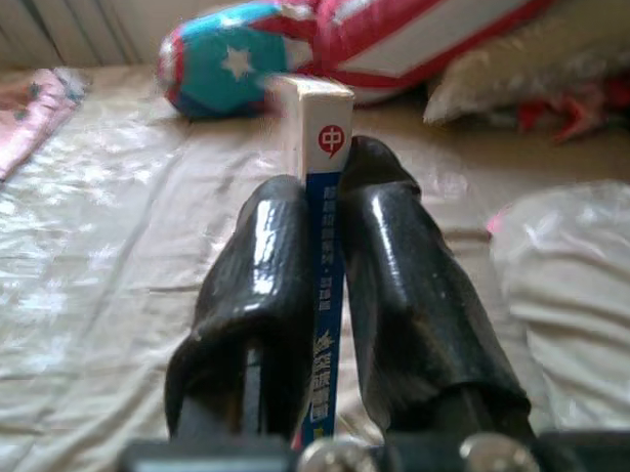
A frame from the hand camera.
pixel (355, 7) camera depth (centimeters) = 78.4
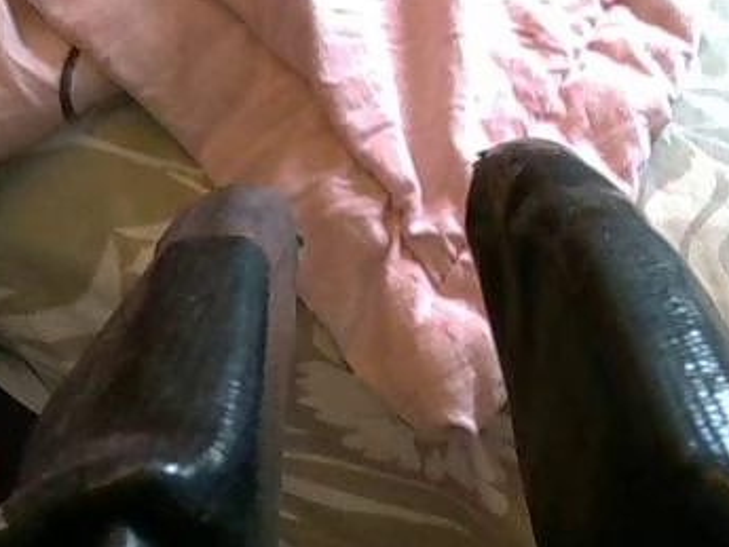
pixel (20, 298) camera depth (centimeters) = 39.3
